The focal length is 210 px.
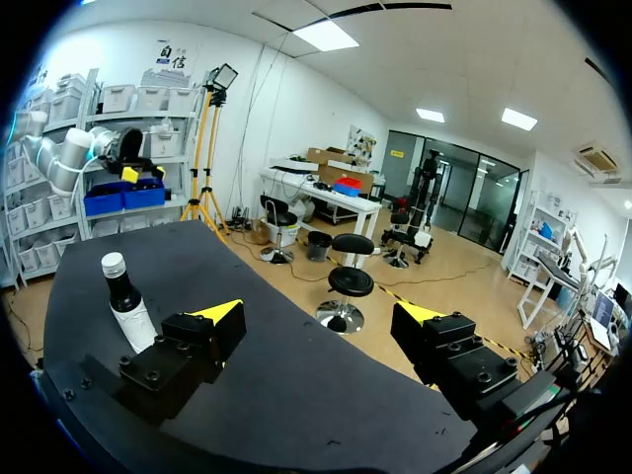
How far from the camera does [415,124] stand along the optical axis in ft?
15.175

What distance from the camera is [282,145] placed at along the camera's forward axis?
2866mm

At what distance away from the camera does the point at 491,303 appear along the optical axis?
1872mm

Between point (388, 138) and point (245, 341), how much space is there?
6.145 meters

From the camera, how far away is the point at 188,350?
0.208 feet

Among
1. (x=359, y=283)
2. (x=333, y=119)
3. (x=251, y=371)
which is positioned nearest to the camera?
(x=251, y=371)

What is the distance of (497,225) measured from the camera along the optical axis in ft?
12.394

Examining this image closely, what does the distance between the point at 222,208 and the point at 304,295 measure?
1.663 metres

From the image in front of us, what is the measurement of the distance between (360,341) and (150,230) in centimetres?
140.2

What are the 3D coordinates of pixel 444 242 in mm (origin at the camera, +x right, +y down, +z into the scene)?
(2564, 180, 3780)

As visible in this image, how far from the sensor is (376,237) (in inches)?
129.42

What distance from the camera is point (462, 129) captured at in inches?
135.28

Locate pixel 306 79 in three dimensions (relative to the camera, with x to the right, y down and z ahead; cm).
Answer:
(-22.9, -241.0, 259.9)

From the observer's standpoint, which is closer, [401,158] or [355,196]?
[355,196]

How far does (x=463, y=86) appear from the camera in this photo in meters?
1.752

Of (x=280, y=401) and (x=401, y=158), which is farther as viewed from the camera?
(x=401, y=158)

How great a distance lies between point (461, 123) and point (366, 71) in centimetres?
234.5

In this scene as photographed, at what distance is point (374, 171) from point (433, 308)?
14.433 ft

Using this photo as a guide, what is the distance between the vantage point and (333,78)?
2926 millimetres

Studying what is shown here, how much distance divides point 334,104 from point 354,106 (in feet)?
2.218

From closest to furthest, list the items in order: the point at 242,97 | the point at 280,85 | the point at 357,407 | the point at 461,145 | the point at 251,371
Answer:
the point at 357,407 → the point at 251,371 → the point at 242,97 → the point at 280,85 → the point at 461,145

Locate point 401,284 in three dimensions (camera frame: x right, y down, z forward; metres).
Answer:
(0.867, 0.553, 2.090)

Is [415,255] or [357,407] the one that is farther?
[415,255]
